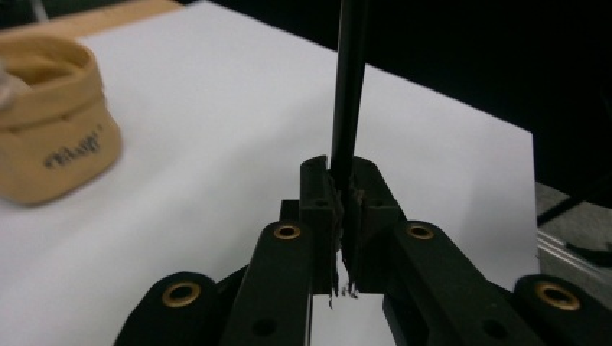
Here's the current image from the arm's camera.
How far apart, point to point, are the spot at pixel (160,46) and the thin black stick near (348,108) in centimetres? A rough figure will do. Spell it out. Thirty-six centimetres
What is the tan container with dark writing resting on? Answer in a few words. On the white table surface.
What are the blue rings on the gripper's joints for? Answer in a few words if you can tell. The rings are brass-coloured, not blue; they seem to line the joint holes.
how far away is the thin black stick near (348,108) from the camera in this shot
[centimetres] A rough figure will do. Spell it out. Eight centimetres
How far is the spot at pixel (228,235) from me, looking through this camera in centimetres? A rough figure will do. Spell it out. Twenty-one centimetres
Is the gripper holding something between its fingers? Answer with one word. Yes
